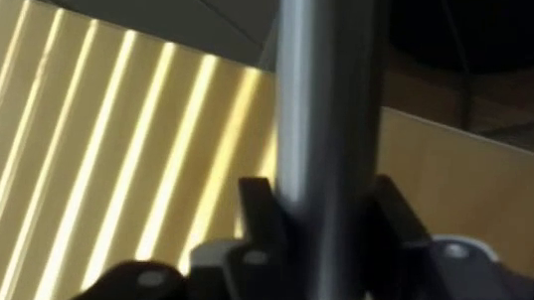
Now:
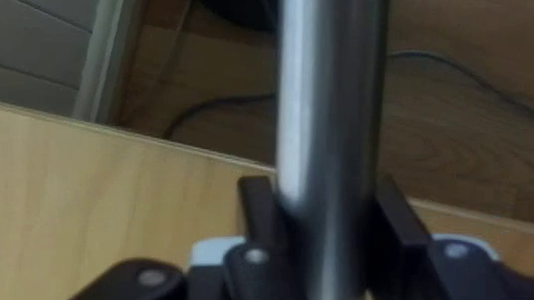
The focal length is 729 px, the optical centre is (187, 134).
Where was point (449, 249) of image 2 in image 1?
on the gripper
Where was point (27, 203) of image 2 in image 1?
hidden
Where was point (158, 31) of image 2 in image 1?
hidden
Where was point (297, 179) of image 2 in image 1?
moved
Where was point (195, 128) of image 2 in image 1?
hidden
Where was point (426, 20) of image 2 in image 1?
out of view
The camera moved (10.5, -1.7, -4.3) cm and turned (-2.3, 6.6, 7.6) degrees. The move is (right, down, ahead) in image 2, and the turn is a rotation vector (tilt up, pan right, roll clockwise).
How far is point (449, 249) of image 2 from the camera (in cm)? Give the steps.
In image 1: it moves with the camera, so can't triangulate
Estimated depth ≈ 12.9 cm
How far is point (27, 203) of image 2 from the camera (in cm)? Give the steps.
In image 1: hidden, so can't triangulate
Estimated depth ≈ 29.3 cm
